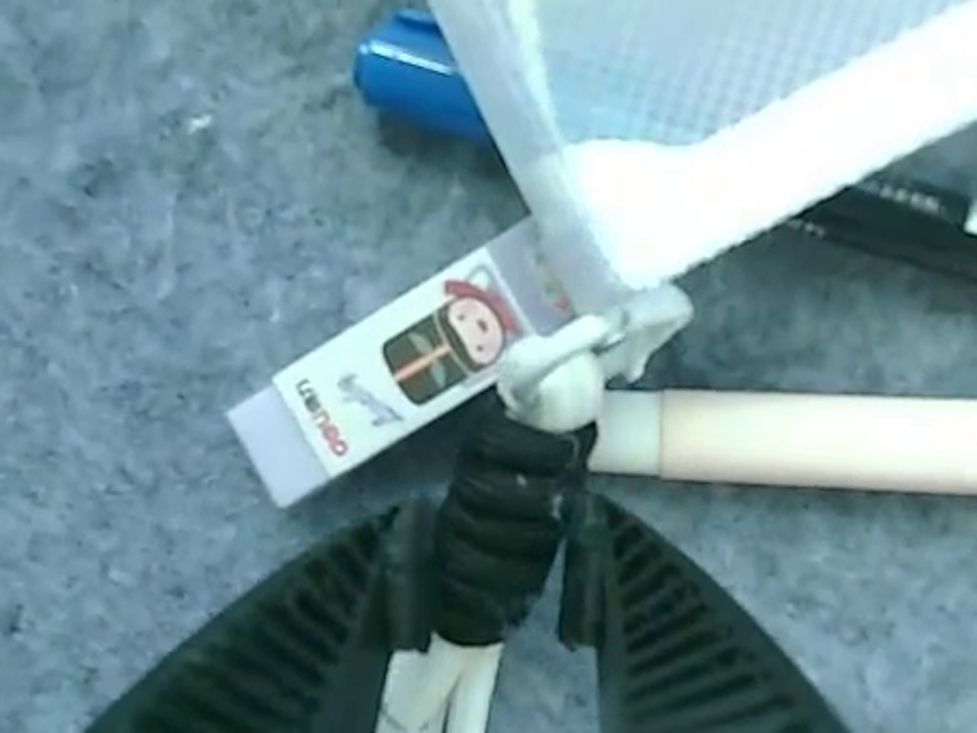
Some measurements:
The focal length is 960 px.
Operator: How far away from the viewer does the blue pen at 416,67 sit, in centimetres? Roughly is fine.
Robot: 13 cm.
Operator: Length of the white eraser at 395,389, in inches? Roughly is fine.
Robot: 2 in.
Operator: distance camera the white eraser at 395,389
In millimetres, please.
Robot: 128 mm.
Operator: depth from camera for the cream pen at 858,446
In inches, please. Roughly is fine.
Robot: 5 in.
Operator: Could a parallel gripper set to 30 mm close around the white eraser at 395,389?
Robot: Yes.
